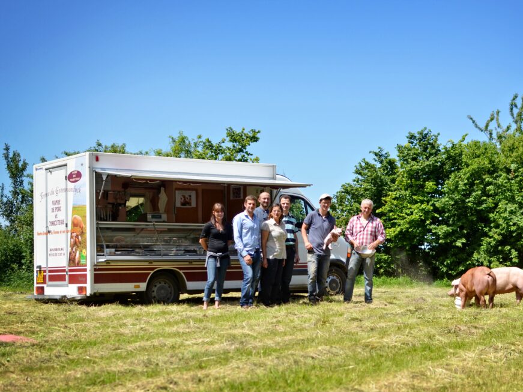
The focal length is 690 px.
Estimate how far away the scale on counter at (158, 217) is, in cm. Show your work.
Opposite edges: (146, 217), (166, 217)
Actual size ≈ 38.5 cm
Size in pixels = 166 − 146 = 20 px
Distance from the camera = focal length × actual size / size in pixels = 690 × 38.5 / 20 = 1328.2 cm
